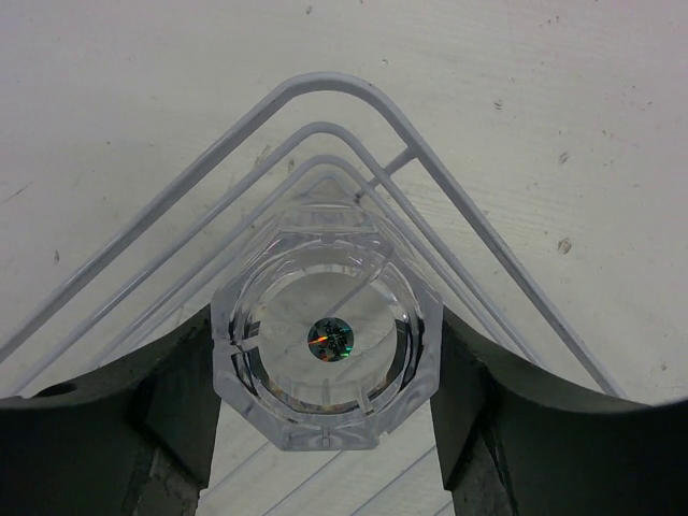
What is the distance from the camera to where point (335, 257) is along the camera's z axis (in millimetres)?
109

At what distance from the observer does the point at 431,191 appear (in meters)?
0.216

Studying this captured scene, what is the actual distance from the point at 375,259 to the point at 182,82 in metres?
0.160

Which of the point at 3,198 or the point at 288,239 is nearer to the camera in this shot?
the point at 288,239

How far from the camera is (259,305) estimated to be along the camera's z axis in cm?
11.0

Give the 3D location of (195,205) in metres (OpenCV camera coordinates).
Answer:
(-0.080, -0.029, 0.215)

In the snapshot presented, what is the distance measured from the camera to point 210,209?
0.215 metres

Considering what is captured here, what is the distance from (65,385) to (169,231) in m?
0.148

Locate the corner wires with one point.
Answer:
(323,128)

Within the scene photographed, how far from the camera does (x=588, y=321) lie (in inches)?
8.96

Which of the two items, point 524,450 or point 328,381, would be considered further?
point 328,381

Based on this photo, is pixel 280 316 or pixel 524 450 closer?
pixel 524 450

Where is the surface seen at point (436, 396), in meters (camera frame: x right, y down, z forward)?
(0.025, 0.039, 0.121)

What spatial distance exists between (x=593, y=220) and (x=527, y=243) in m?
0.037

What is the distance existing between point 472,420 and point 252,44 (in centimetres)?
19.7

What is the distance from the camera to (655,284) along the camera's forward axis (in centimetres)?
22.5

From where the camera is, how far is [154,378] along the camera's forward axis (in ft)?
0.267

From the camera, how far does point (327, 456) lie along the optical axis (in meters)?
0.235

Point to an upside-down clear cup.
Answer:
(326,344)
